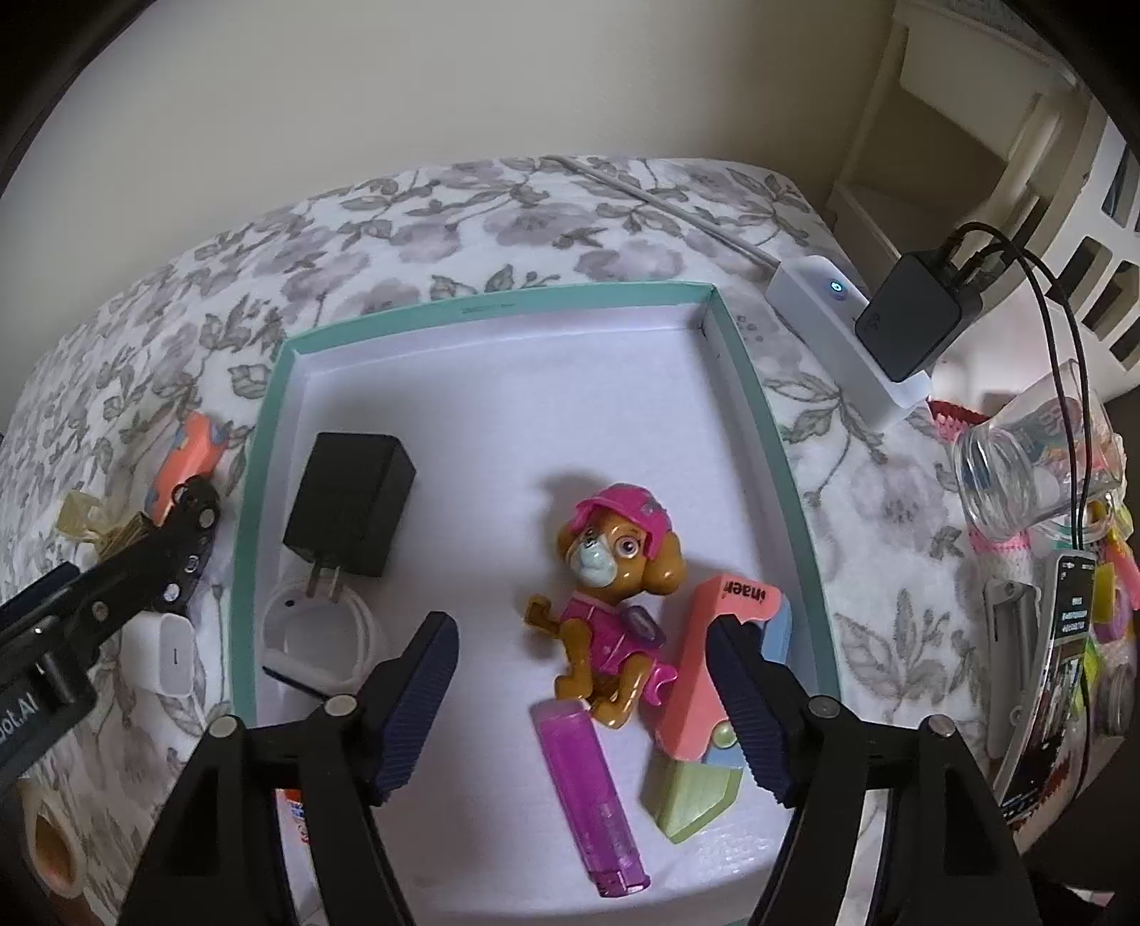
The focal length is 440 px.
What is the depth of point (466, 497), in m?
0.18
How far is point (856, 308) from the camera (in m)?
0.20
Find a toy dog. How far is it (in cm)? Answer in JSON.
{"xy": [612, 570], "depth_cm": 14.1}
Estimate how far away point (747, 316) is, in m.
0.23
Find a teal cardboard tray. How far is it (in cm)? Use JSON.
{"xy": [258, 455], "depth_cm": 16.4}
